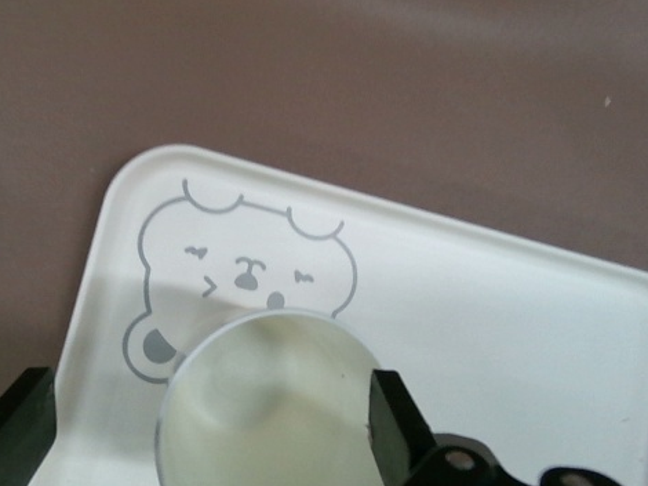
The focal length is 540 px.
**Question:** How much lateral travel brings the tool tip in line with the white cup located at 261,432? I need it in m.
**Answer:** right by 0.017 m

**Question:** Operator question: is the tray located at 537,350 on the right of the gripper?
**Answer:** yes

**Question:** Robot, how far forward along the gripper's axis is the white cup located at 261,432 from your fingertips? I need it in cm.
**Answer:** 6.0 cm

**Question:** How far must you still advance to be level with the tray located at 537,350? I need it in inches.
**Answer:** 4.0 in

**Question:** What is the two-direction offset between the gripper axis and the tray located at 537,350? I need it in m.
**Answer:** right by 0.157 m; down by 0.024 m

